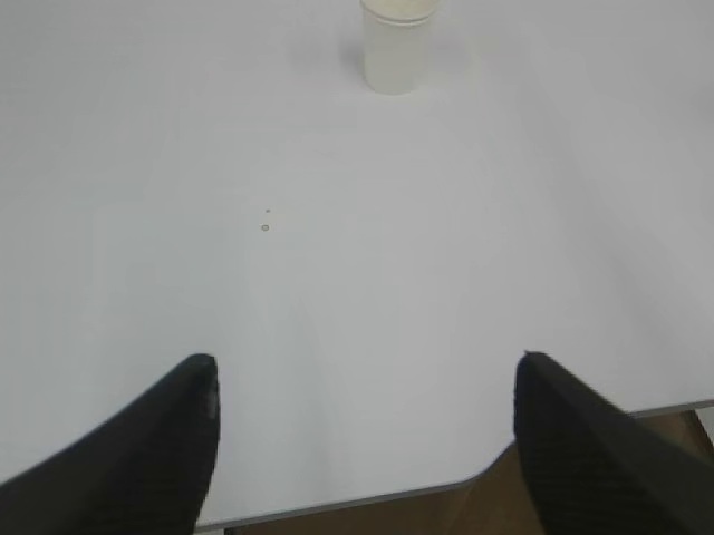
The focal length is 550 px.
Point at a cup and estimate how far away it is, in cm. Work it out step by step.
Location: (395, 46)
Endpoints: (363, 47), (425, 47)
Size in the image = 425 − 363 = 62 px
Actual size ≈ 5.8 cm
Depth = focal length × actual size ÷ size in the image = 550 × 5.8 ÷ 62 = 51.5 cm
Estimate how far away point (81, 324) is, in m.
0.39
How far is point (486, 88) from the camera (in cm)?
55.6
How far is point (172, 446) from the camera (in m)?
0.09
